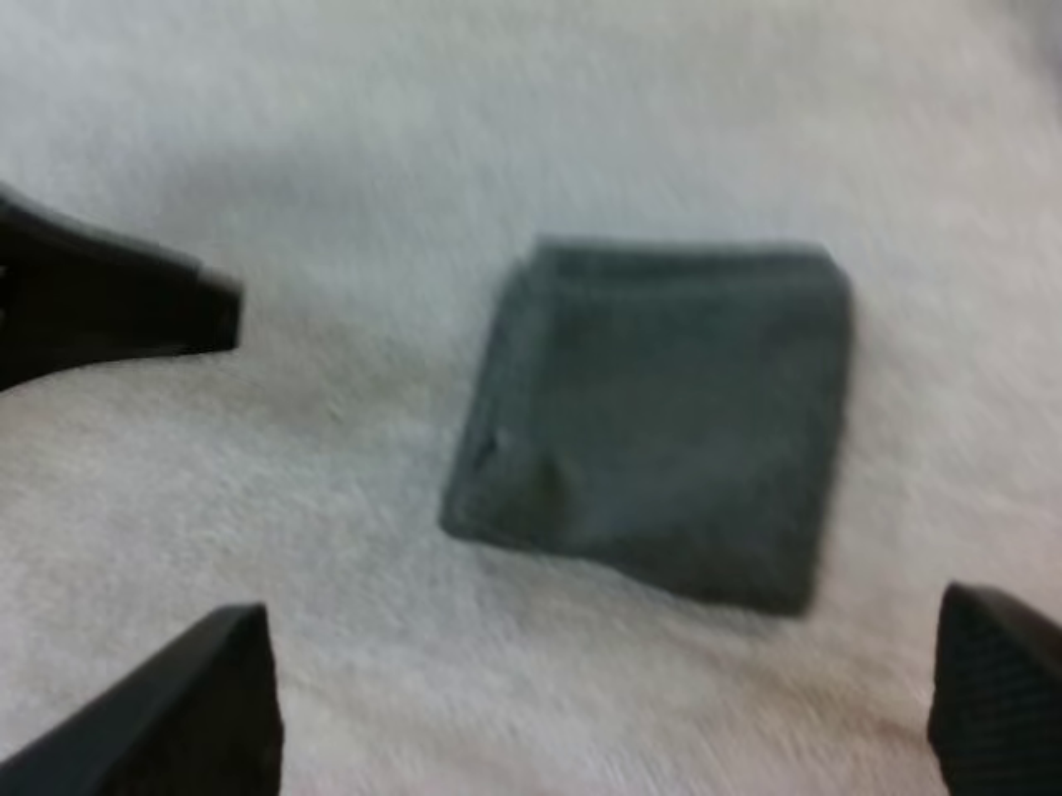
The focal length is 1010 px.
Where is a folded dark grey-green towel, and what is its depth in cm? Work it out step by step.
Pixel: (664, 417)
Edges: (480, 373), (839, 440)
Apparent span = sqrt((839 - 480)^2 + (440 - 373)^2) = 365 px
Physical span: about 15.4 cm
Depth = focal length * physical span / apparent span = 1010 * 15.4 / 365 = 42.6 cm
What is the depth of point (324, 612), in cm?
42.5
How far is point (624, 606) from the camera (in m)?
0.399
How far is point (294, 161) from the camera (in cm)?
50.8
